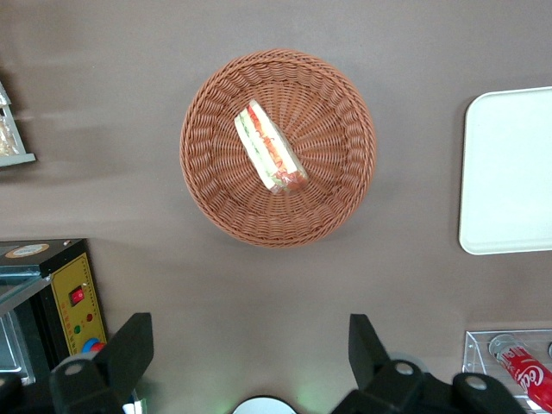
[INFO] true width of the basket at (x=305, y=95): 29.1 cm.
